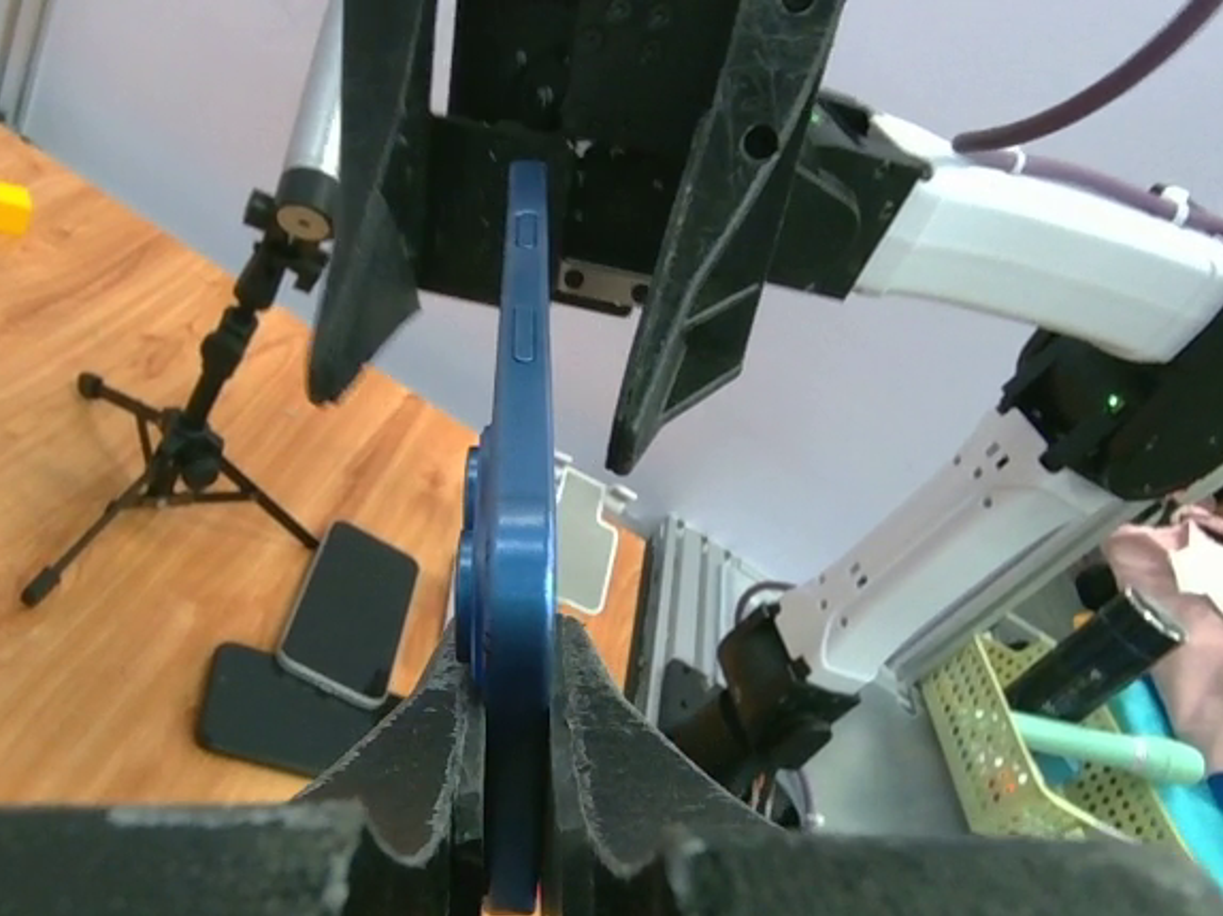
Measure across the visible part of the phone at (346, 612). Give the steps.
Real size ≈ 6.9 cm
Edges: (301, 595), (400, 633)
Apparent size = √((400 − 301)² + (633 − 595)²) = 106 px
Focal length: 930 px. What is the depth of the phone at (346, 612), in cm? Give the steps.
Distance from the camera = focal length × real size ÷ apparent size = 930 × 6.9 ÷ 106 = 60.5 cm
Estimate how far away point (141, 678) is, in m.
0.495
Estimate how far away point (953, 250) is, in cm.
36.2
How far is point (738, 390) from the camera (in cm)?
85.6
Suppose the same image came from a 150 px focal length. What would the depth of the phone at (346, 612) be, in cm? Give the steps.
Distance from the camera = focal length × real size ÷ apparent size = 150 × 6.9 ÷ 106 = 9.8 cm
